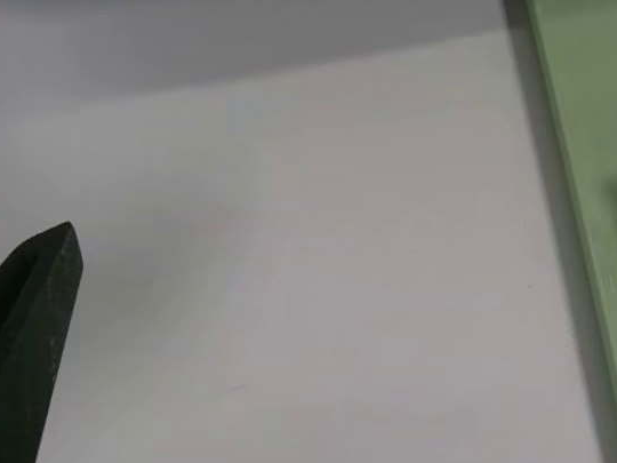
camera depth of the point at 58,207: 12.1 inches
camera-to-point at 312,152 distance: 12.2 inches
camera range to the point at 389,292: 11.8 inches
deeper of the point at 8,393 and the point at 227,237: The point at 227,237
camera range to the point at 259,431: 11.5 inches
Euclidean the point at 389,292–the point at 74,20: 7.0 inches
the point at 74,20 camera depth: 12.7 inches
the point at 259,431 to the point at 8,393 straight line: 8.3 inches
